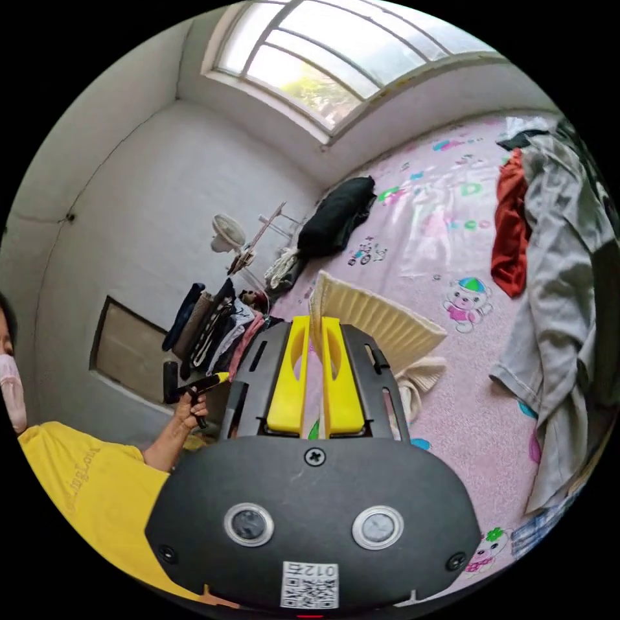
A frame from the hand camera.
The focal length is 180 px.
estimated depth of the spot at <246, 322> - 0.82 m
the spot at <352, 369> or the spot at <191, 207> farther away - The spot at <191, 207>
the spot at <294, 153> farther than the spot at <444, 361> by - 1.41 m
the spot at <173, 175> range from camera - 1.24 m
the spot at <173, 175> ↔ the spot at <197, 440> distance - 2.89 m
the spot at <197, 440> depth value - 1.51 m
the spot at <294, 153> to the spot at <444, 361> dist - 2.47 m
